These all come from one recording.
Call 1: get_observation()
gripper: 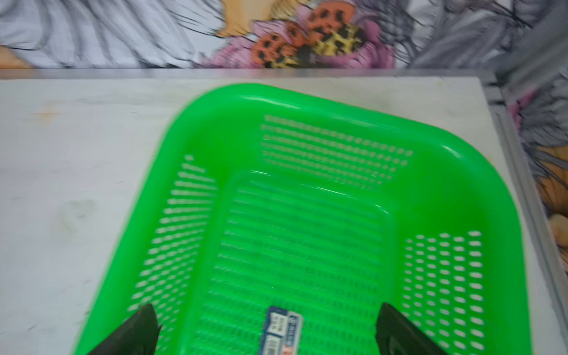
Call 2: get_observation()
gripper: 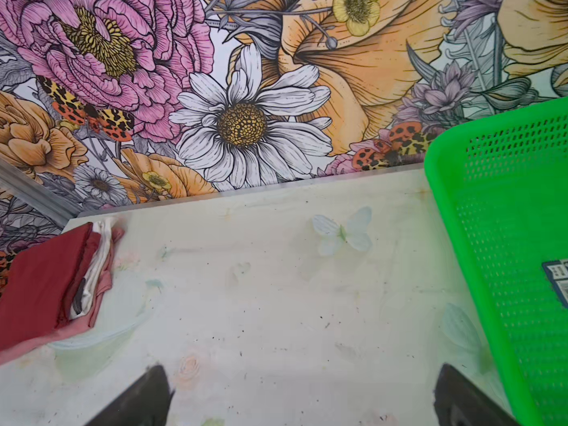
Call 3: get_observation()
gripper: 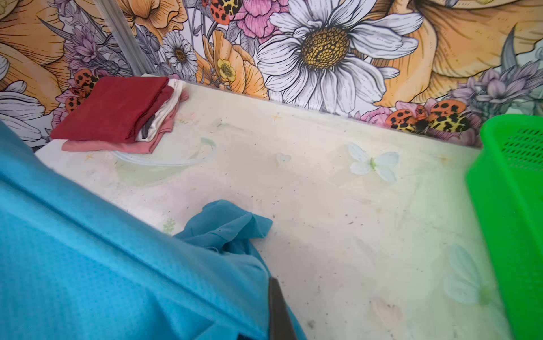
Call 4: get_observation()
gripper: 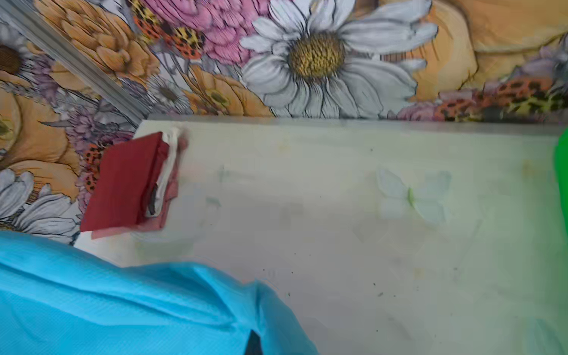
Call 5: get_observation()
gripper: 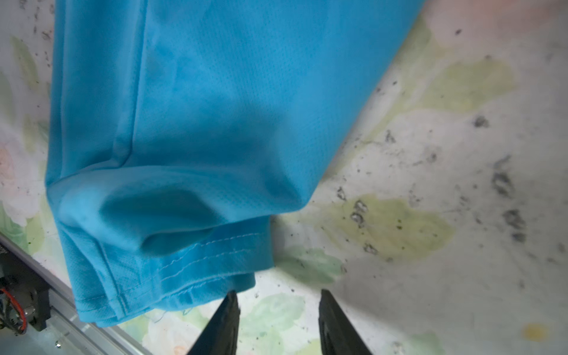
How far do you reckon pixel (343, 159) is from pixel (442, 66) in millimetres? Best guess: 47 millimetres.
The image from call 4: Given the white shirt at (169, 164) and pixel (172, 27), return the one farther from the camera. The white shirt at (169, 164) is further away.
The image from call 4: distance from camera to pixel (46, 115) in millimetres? Roughly 614 millimetres.
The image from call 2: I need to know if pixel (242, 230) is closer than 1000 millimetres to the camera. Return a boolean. True
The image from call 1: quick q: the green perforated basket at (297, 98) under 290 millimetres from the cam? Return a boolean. True
